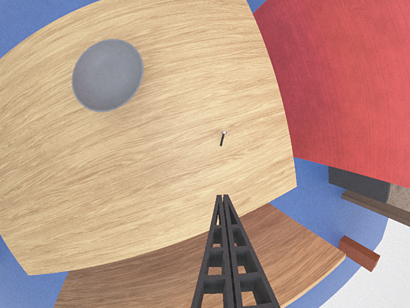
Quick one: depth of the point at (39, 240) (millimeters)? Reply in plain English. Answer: Relative to the camera, the point at (39, 240) sits at a depth of 266 millimeters.
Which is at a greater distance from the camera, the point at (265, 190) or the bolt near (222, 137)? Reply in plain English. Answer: Of the point at (265, 190) and the bolt near (222, 137), the one farther from the camera is the point at (265, 190).
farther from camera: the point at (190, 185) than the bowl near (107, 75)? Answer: yes
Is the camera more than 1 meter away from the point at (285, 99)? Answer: no
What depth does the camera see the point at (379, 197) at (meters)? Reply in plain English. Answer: From the viewpoint of this photo, the point at (379, 197) is 0.900 meters away.
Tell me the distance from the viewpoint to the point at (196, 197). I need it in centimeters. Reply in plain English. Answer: The camera sees the point at (196, 197) at a depth of 35.5 centimeters.
